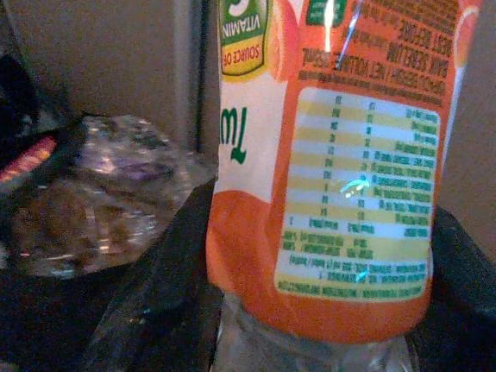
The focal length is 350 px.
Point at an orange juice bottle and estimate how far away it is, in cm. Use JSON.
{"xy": [344, 50], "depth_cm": 5.6}
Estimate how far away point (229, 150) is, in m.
0.068
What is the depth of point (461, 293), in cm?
6.0
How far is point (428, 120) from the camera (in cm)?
6.3
